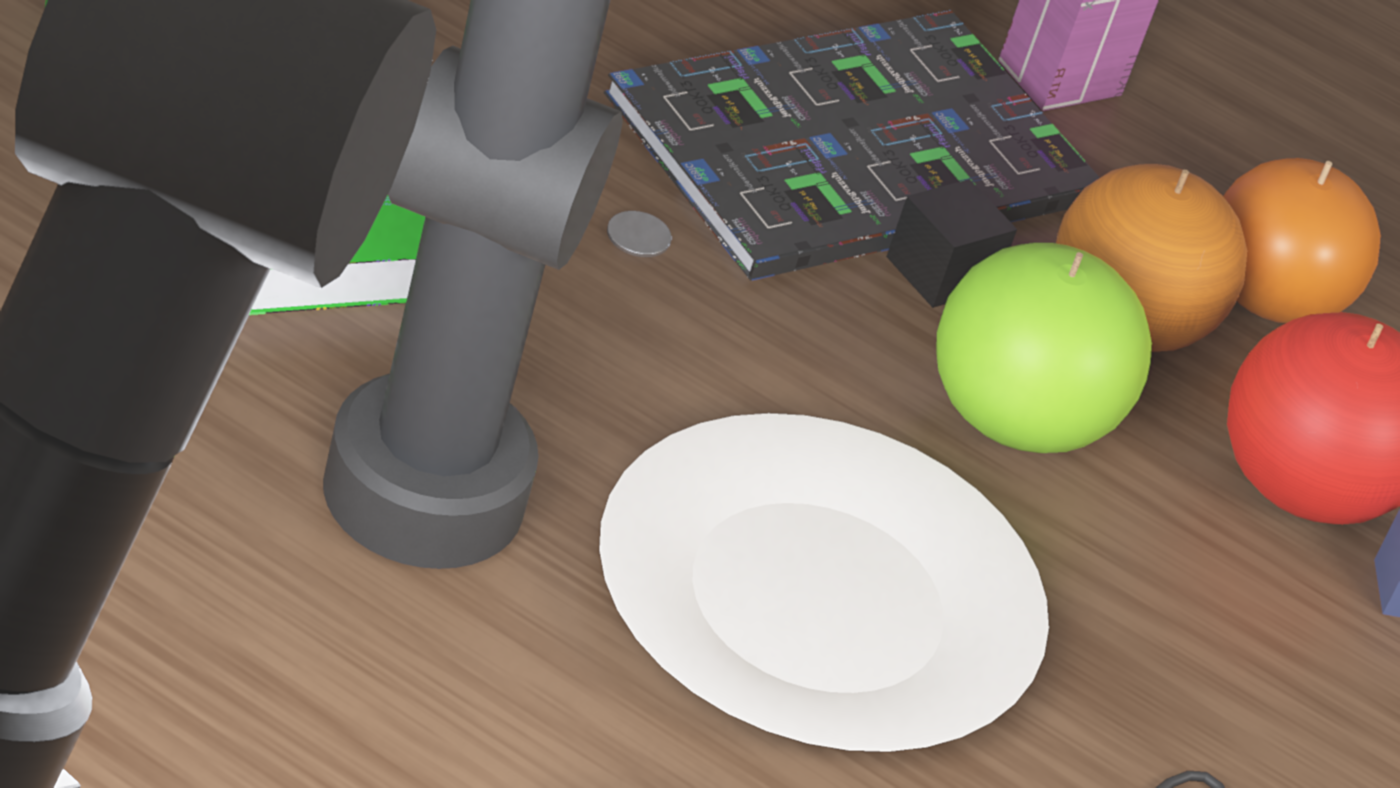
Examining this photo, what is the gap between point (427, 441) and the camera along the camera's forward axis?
1.232m

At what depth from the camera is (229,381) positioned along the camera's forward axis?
1.304 meters

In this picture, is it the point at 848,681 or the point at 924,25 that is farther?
the point at 924,25

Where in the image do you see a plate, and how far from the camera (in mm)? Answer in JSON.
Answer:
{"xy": [824, 582], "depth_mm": 1292}

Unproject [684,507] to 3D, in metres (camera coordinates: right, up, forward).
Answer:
(-0.006, -0.041, 1.296)

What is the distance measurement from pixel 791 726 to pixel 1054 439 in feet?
0.612

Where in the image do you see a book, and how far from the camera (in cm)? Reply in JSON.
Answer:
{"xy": [844, 138], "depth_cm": 147.9}

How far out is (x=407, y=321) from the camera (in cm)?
121.3

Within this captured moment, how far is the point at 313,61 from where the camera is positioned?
0.640m

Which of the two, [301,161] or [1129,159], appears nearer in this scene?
[301,161]

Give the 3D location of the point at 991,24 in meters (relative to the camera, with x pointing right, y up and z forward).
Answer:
(0.130, 0.165, 1.581)

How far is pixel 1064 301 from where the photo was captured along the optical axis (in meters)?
1.329

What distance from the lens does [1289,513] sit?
1.384 metres

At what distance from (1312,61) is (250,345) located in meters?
0.552

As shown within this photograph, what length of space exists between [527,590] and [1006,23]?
17.58 inches

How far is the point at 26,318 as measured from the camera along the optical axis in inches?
26.34

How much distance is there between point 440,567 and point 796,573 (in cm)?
13.3

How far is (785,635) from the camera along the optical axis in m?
1.267

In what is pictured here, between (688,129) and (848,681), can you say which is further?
(688,129)
